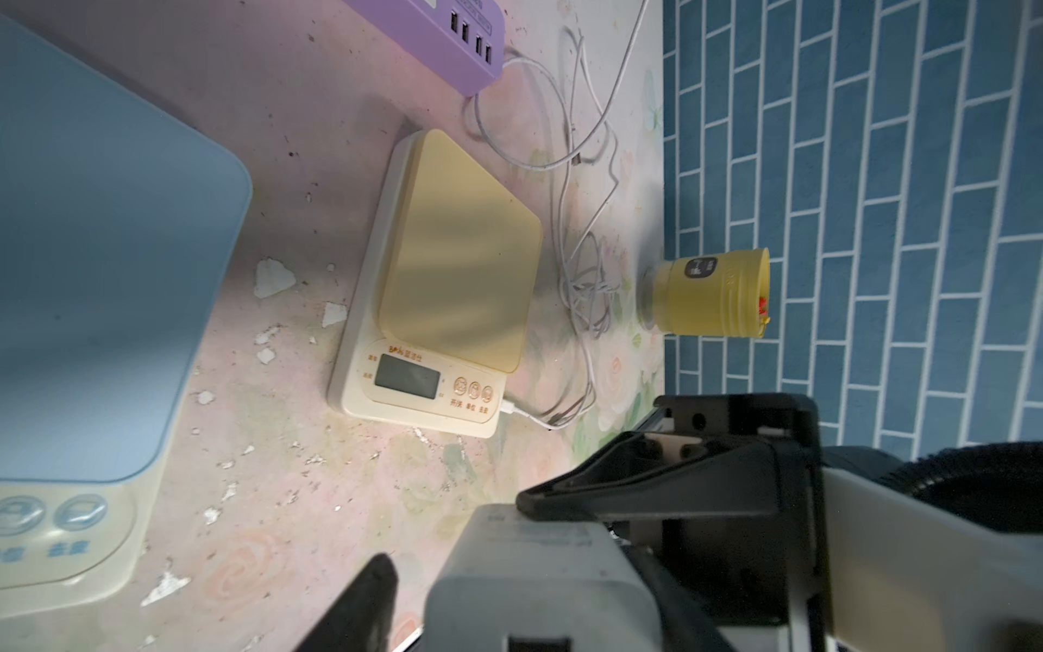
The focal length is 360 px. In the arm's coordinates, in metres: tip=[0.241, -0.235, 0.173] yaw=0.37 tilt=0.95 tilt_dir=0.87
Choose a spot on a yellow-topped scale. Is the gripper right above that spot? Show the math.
Yellow-topped scale: at (451, 254)
Going straight down, the gripper lands at: (278, 437)
Error right in the image: about 0.091 m
Error up in the image: about 0.098 m
Image right, in the arm's axes = (cos(yaw), sin(yaw)) = (cos(0.37), sin(0.37)) = (0.932, 0.362)
Image up, in the arm's axes = (-sin(yaw), cos(yaw)) = (-0.362, 0.932)
Move = error right * image right + error up * image up = 0.091 * (0.932, 0.362) + 0.098 * (-0.362, 0.932) = (0.049, 0.124) m
Target = tip + move = (0.241, -0.235) + (0.049, 0.124) = (0.290, -0.111) m
Length of the move = sqrt(0.049^2 + 0.124^2) = 0.133 m
Lined up (within 0.02 m)? 0.133 >= 0.02, so no
